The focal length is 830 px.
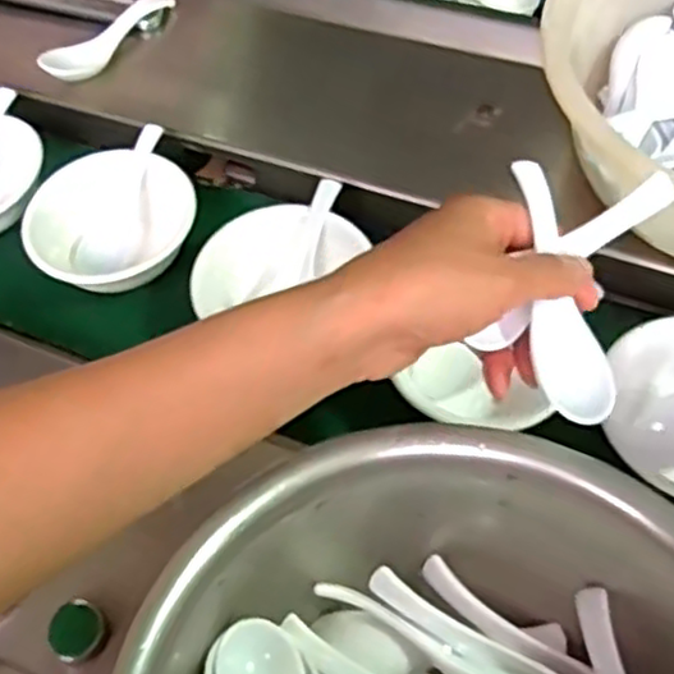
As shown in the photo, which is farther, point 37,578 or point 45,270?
point 45,270

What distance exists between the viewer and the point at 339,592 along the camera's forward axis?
1.280 ft

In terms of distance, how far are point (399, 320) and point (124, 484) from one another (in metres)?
0.12

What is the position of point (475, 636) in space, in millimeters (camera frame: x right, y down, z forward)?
(60, 132, 379)

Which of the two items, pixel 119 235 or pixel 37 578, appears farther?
pixel 119 235

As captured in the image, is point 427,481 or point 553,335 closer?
point 553,335

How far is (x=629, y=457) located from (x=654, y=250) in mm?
128

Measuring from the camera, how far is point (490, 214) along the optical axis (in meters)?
0.36

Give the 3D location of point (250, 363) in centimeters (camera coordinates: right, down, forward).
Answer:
(-3.2, 1.0, 30.3)

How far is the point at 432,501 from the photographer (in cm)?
41.2

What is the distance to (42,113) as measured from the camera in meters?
0.61

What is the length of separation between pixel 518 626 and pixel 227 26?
53.0 cm

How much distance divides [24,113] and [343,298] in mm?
412

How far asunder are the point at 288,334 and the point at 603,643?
0.19 metres

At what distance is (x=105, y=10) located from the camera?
0.69 m

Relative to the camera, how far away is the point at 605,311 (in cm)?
55.3

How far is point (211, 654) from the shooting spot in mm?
351

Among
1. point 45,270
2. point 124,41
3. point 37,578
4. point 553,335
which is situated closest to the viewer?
point 37,578

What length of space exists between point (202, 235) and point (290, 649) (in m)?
0.28

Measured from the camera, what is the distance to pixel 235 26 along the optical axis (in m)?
0.70

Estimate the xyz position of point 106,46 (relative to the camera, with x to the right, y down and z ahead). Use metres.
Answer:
(-0.181, -0.228, 0.637)

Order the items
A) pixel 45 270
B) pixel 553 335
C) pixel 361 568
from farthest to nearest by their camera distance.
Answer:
1. pixel 45 270
2. pixel 361 568
3. pixel 553 335

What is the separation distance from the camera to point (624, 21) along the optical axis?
1.844ft
